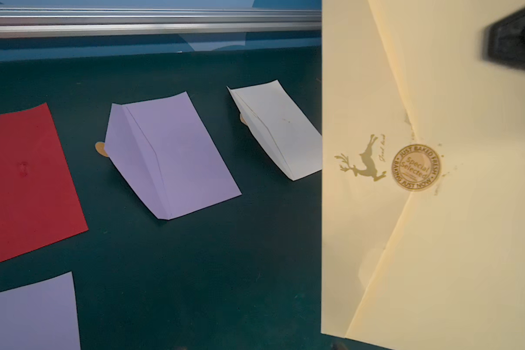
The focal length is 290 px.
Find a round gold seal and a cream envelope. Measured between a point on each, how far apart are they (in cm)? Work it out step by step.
Round gold seal: at (417, 167), depth ≈ 15.8 cm
Cream envelope: at (440, 122), depth ≈ 15.0 cm
Gap across the image ≈ 2.2 cm
Depth gap = 15.8 - 15.0 = 0.8 cm
Distance = sqrt(gap across the image^2 + depth gap^2) = sqrt(2.2^2 + 0.8^2) = 2.3 cm
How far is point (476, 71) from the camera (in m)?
0.140
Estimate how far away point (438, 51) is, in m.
0.144
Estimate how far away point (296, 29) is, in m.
0.613
